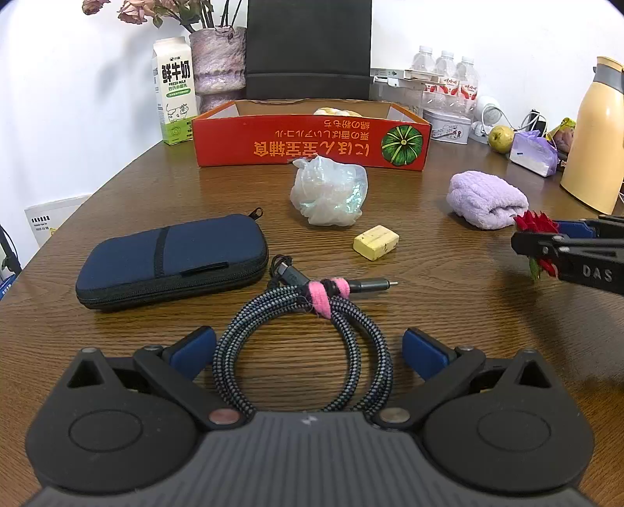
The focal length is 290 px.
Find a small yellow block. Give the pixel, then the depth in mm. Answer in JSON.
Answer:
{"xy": [376, 242], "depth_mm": 213}

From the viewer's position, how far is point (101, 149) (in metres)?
0.646

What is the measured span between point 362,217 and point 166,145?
476 mm

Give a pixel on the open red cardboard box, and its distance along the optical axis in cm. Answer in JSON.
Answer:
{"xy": [312, 144], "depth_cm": 36.1}

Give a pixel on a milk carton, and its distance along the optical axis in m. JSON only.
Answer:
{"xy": [174, 105], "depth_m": 0.471}

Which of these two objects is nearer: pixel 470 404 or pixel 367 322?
pixel 470 404

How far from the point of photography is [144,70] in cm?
53.6

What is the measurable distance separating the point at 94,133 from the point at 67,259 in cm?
66.5

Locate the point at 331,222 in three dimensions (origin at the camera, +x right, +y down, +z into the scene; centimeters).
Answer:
(1.7, -3.0, 23.3)

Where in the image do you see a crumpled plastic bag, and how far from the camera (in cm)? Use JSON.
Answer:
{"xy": [330, 191], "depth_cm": 21.3}

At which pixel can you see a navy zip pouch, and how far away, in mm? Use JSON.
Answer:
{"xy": [171, 259], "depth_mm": 168}

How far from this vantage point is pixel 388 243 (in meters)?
0.215

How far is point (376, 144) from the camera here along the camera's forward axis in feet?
1.174

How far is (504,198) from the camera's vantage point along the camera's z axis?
23.9 centimetres

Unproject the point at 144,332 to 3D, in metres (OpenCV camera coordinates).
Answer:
(-0.103, 0.045, 0.156)

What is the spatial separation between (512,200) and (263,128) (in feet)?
1.013

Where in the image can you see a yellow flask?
(594,144)

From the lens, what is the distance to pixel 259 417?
0.191 ft

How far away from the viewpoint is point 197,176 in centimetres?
35.8

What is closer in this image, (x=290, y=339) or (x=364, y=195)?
(x=290, y=339)

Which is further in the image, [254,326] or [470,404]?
[254,326]

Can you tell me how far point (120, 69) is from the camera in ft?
1.701

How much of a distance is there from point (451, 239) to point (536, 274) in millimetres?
86
